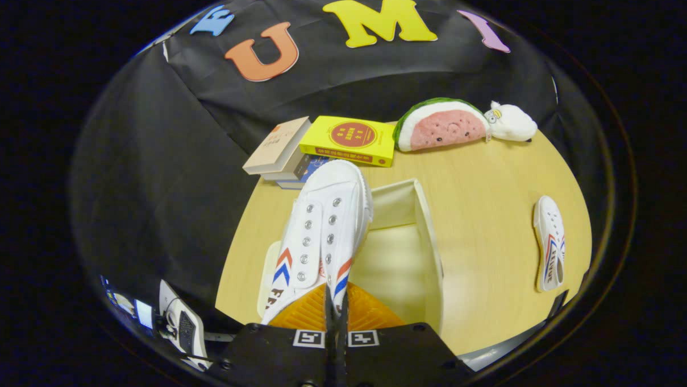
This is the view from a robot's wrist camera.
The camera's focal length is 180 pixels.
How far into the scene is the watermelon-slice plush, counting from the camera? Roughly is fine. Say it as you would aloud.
Thirty-nine centimetres.
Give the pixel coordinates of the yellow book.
(349, 138)
